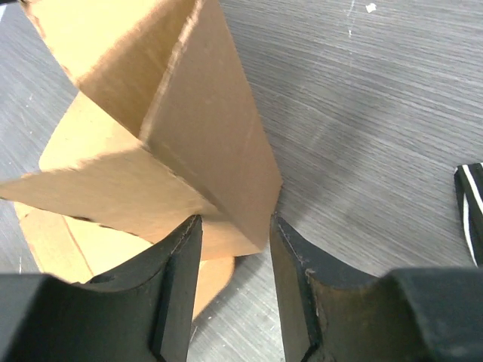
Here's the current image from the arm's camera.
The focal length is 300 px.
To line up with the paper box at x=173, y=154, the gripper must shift left.
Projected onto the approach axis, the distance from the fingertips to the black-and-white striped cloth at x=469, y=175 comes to 4.2 centimeters.
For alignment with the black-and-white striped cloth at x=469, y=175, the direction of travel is right.
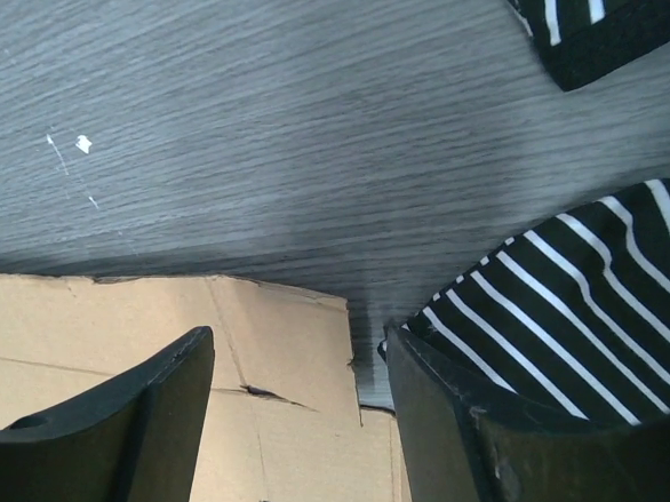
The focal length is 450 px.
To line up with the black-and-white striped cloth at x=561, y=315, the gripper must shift right.
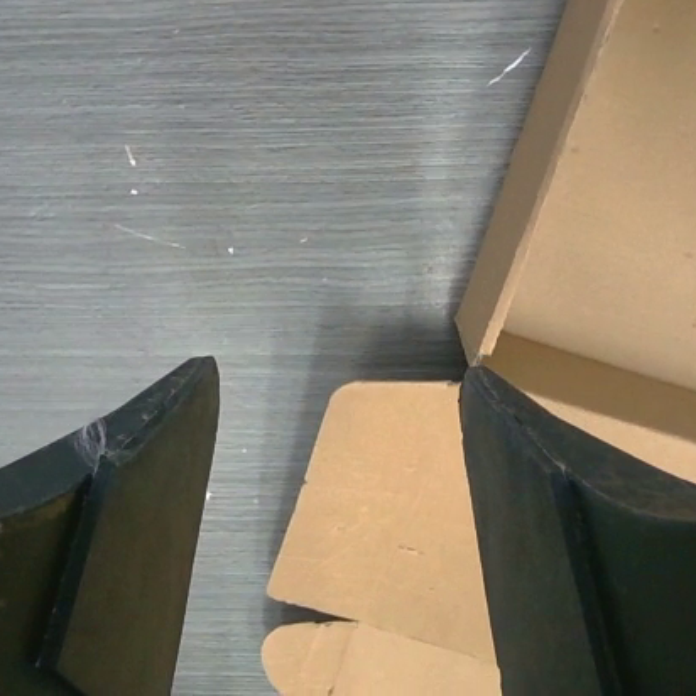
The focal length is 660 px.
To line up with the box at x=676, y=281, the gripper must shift right.
